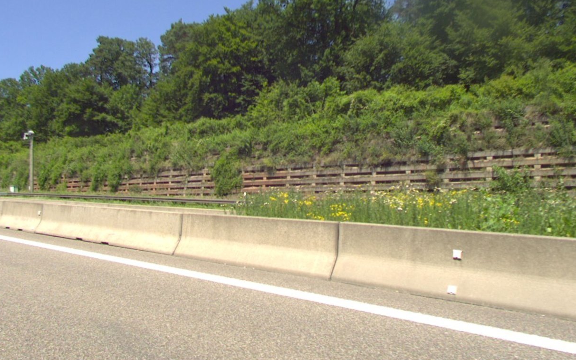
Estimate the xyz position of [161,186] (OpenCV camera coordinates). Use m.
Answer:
(-12.39, 0.60, 45.72)

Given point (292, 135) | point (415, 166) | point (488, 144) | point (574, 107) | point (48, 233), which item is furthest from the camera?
point (292, 135)

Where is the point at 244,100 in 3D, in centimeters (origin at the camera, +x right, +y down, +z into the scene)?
(-640, -1117, 6820)

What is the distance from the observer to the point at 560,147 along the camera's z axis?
25.9 metres

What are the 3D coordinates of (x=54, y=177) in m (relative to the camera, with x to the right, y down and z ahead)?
(-29.93, -0.31, 58.74)

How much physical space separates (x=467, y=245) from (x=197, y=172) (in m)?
38.4

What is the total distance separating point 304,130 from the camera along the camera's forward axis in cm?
3668

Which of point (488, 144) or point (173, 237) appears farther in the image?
point (488, 144)

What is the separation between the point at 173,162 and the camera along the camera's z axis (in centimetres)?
4462

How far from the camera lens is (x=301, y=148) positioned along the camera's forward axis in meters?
36.4

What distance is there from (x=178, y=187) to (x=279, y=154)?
1193cm

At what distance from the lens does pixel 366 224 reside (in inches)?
269

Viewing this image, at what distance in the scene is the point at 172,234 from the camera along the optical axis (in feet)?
30.0

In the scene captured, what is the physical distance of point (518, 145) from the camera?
1082 inches

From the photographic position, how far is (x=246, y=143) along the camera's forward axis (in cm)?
3966

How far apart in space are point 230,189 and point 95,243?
29260 millimetres

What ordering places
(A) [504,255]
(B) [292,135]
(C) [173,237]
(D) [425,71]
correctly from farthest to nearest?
(D) [425,71]
(B) [292,135]
(C) [173,237]
(A) [504,255]

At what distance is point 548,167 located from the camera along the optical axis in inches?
1037

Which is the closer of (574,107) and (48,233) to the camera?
(48,233)

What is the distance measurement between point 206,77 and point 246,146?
3149 cm

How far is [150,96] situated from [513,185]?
204 feet

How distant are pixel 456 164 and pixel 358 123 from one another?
7.49 m

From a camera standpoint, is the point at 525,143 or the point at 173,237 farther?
the point at 525,143
